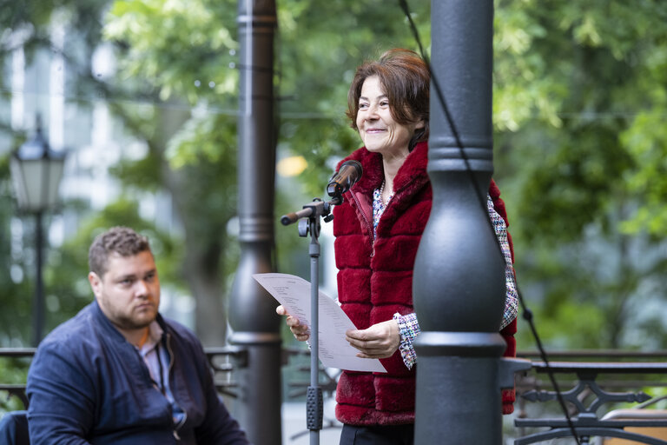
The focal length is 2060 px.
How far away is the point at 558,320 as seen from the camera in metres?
33.0

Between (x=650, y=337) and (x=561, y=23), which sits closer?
(x=561, y=23)

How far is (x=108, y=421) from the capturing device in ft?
24.2

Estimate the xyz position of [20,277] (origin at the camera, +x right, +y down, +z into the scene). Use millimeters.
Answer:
(-4855, 855, 31969)

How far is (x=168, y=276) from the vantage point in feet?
123

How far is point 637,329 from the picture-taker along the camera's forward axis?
32.9 meters

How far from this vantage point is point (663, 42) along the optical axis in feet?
50.5

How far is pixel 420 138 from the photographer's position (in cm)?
563

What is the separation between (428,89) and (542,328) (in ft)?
90.8

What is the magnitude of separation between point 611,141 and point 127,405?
543 inches

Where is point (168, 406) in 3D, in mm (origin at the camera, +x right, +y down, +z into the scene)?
(-613, 681, 7645)

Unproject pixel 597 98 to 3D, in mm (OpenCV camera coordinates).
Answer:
(2135, -1003, 16703)

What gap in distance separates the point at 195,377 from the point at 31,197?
974 centimetres

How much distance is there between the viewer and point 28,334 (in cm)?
3081

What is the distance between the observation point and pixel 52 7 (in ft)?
47.9

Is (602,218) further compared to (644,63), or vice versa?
(602,218)

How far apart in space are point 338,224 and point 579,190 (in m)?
16.4

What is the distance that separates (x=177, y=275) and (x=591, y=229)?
8.23 metres

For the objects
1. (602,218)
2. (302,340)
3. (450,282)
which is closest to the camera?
(450,282)

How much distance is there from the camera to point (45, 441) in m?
7.05

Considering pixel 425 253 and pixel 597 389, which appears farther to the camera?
pixel 597 389

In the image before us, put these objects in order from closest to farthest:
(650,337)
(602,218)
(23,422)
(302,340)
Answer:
(302,340), (23,422), (602,218), (650,337)

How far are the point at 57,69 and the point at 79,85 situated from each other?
0.18 m
